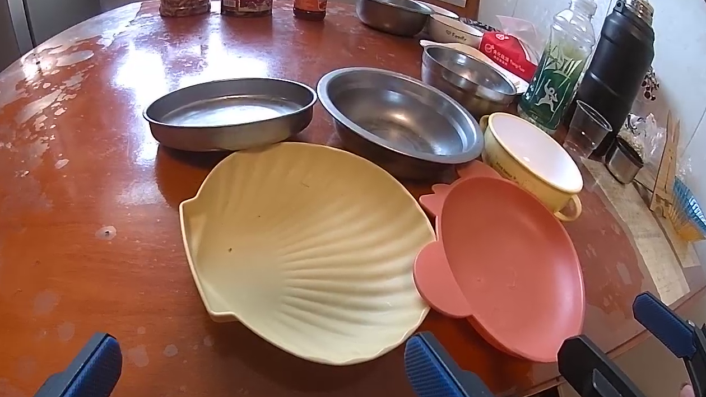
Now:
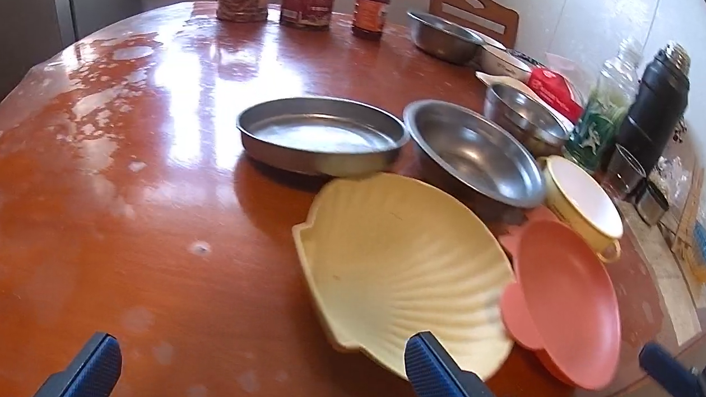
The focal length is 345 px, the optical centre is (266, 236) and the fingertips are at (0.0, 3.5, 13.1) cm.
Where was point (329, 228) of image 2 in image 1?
[223, 201]
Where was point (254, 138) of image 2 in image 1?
[158, 124]
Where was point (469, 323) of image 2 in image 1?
[381, 290]
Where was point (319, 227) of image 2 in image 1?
[212, 201]
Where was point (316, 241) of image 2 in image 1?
[206, 214]
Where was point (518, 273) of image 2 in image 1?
[439, 233]
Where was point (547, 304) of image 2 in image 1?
[486, 267]
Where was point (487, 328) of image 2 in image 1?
[403, 295]
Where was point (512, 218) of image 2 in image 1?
[449, 178]
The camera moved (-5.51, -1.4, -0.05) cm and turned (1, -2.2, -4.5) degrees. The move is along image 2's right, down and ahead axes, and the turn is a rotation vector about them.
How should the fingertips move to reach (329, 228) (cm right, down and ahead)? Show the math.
Same point in image 1: (223, 201)
Lens distortion: small
Corrected for the turn = (223, 201) rotated by (-1, 2.2, 4.5) degrees = (239, 204)
Shift in x = 239 - 329 = -90 px
Pixels from centre = 239 - 266 = -27 px
Depth = (focal length * move right - pixels from centre * move ahead) / shift = (345 * (-5.51) - (-27) * (-0.05)) / (-90) = (-1900.95 - 1.35) / (-90) = -1902.3 / (-90) = 21.1 cm
Right of the camera = (x - centre x) * depth / focal length = (329 - 266) * 21.1 / 345 = 3.9 cm
Down from the camera = (y - centre y) * depth / focal length = (228 - 236) * 21.1 / 345 = -0.5 cm
From the fingertips = (right, down, depth) - fingertips = (3.9, -0.5, 21.1) - (0.0, 3.5, 13.1) = (3.9, -4.0, 8.0) cm
Between the fingers? no
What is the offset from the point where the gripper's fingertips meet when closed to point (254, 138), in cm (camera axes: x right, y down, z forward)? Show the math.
Same point in image 1: (158, 124)
Lens distortion: too large to triangulate
Estimated depth ≈ 23.0 cm
Right of the camera ≈ -0.8 cm
Down from the camera ≈ -6.7 cm
From the fingertips = (right, down, depth) - fingertips = (-0.8, -6.7, 23.0) - (0.0, 3.5, 13.1) = (-0.8, -10.2, 9.9) cm
Between the fingers? no
